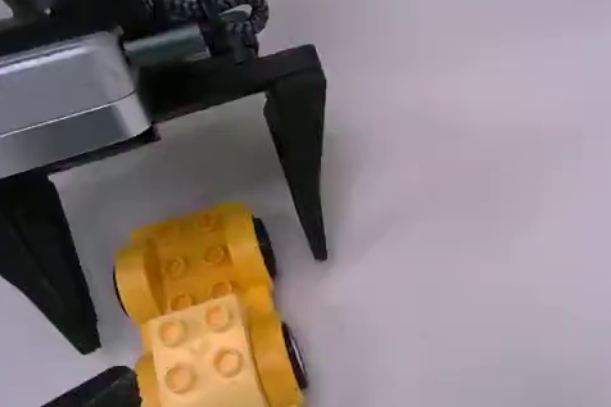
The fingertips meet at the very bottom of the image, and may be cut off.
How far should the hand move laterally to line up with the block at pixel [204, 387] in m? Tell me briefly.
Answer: From here, 0.059 meters to the left.
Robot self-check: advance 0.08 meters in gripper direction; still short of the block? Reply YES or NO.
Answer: NO
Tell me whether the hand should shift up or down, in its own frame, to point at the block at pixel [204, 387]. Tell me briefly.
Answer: Move down.
